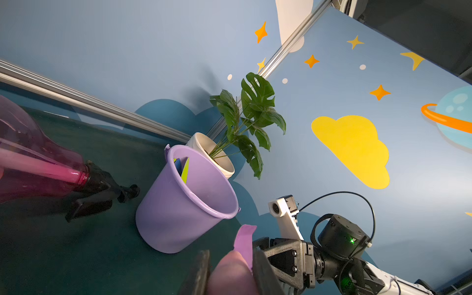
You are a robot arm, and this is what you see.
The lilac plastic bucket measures 0.155 m across.
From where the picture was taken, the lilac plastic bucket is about 0.314 m away.
